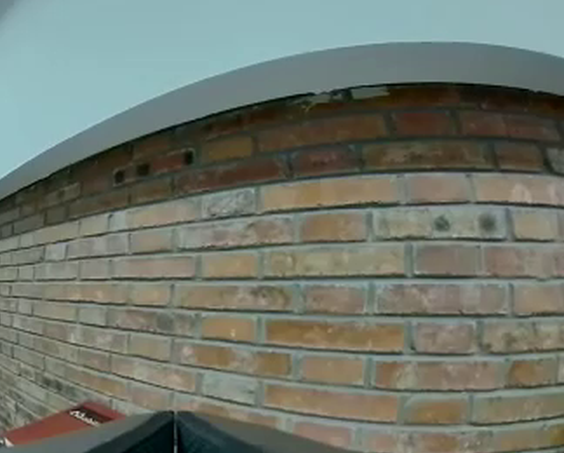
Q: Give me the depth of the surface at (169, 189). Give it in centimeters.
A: 51.2 centimetres
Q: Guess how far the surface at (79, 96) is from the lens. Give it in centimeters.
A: 42.6 centimetres
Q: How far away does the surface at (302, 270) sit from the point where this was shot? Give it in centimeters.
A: 44.2 centimetres
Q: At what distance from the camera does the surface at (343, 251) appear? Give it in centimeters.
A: 43.9 centimetres
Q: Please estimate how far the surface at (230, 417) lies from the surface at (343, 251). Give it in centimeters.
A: 35.3 centimetres
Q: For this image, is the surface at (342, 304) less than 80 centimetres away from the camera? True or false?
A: True
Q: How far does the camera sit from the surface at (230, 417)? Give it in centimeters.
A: 40.3 centimetres
